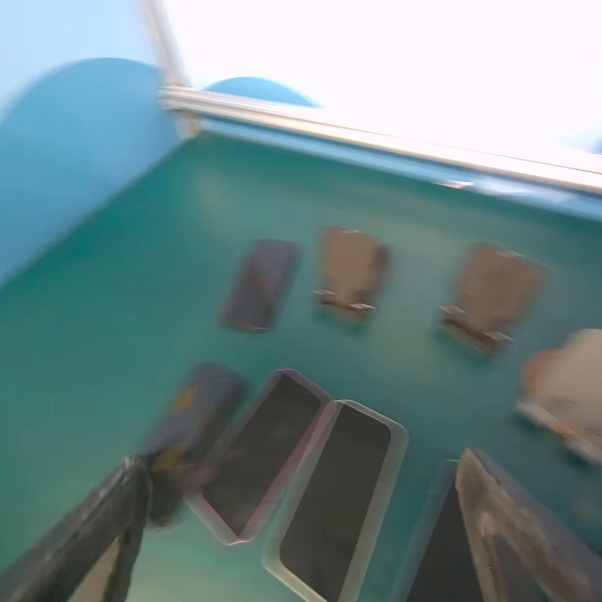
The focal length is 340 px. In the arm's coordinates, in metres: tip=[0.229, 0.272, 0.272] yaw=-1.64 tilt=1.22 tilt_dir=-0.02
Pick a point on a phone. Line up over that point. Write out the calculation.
Phone: pixel (239, 487)
Spot straight below the gripper: (332, 580)
Error right in the picture: about -0.087 m
Error up in the picture: about 0.067 m
Picture right, in the arm's axes = (cos(yaw), sin(yaw)) = (cos(-1.64), sin(-1.64)) = (-0.069, -0.998)
Picture up, in the arm's axes = (-sin(yaw), cos(yaw)) = (0.998, -0.069)
Move = error right * picture right + error up * picture up = -0.087 * (-0.069, -0.998) + 0.067 * (0.998, -0.069) = (0.073, 0.082) m
Target = tip + move = (0.229, 0.272) + (0.073, 0.082) = (0.302, 0.354) m
Length of the move = sqrt(0.073^2 + 0.082^2) = 0.110 m
Already lined up (within 0.02 m)? 0.110 >= 0.02, so no
